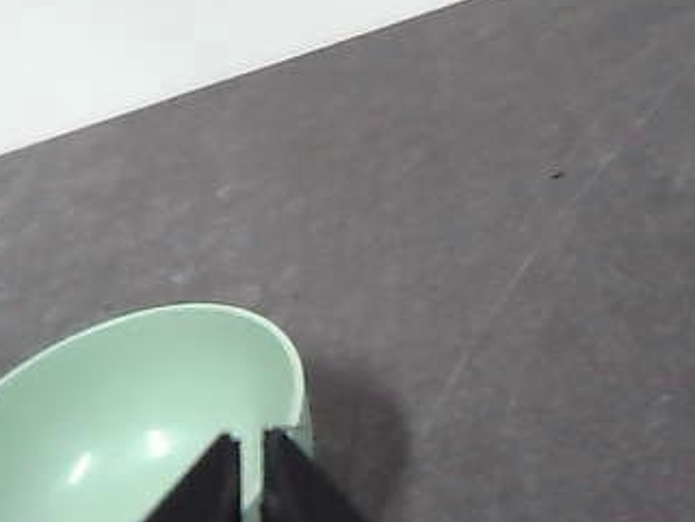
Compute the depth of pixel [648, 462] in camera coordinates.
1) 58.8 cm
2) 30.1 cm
2) 30.1 cm
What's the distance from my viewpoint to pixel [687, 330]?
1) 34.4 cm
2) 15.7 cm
1) 34.4 cm
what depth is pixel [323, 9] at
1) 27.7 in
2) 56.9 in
1) 27.7 in
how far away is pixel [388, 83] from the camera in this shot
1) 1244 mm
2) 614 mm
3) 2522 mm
2) 614 mm
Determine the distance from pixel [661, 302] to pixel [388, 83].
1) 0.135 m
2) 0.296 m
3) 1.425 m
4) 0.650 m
2) 0.296 m
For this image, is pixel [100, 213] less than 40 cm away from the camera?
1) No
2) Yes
1) No
